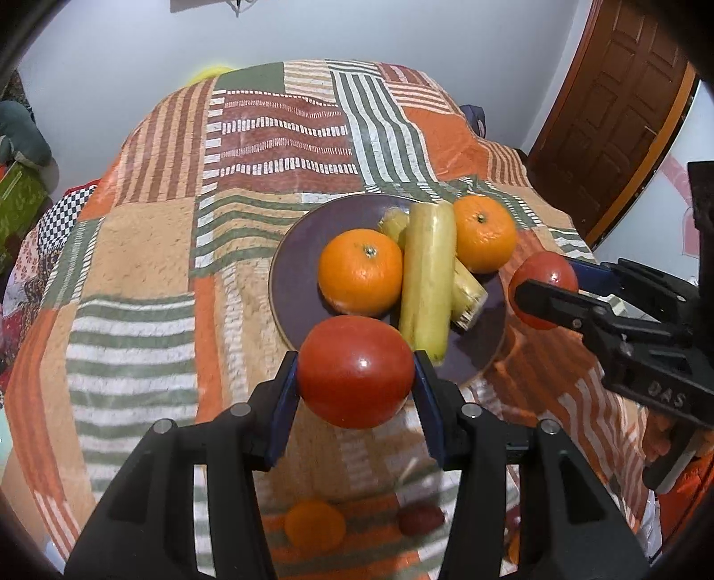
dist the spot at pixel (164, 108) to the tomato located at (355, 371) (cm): 42.0
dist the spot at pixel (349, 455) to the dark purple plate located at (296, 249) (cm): 15.7
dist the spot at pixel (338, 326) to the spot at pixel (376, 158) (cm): 30.1
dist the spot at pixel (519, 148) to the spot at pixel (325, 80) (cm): 211.4
